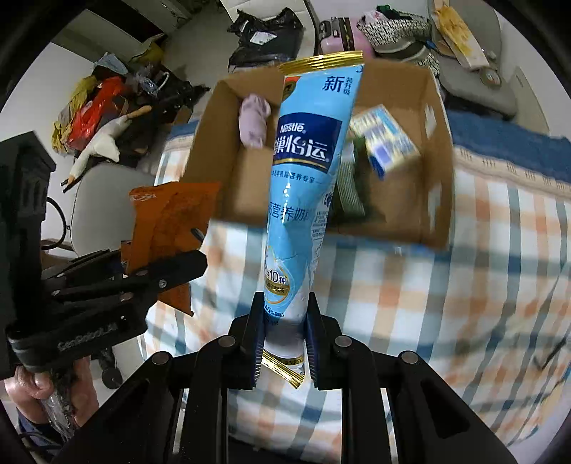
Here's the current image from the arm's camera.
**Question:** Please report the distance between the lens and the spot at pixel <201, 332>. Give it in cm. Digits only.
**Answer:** 34.6

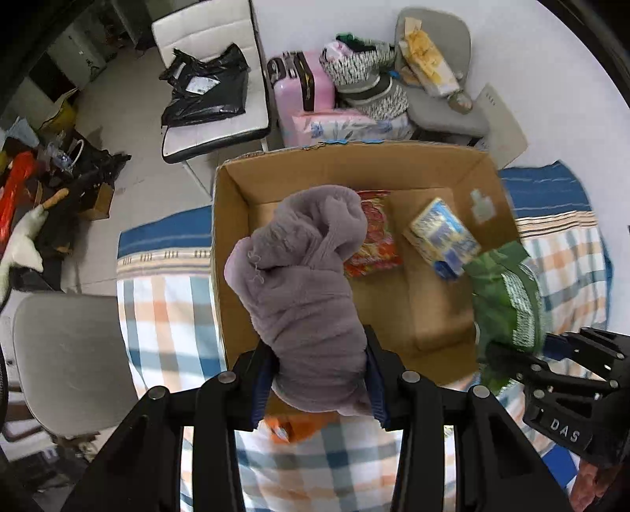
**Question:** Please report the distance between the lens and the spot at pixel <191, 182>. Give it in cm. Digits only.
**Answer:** 109.0

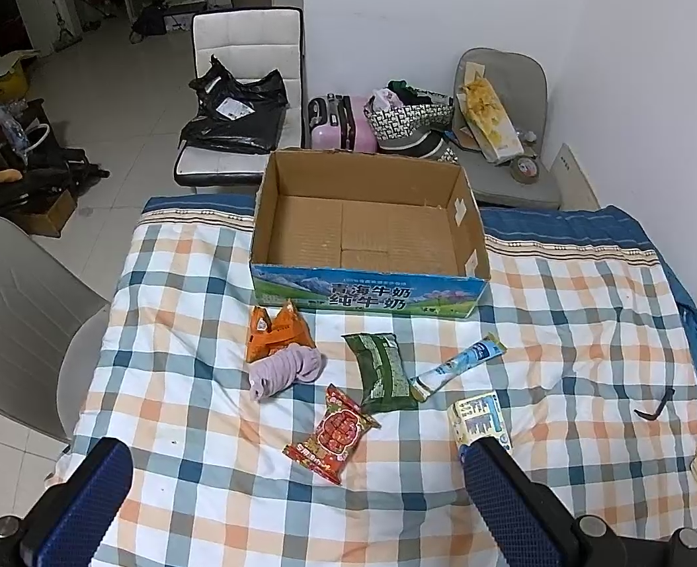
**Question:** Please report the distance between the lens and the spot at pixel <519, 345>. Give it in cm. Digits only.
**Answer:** 58.3

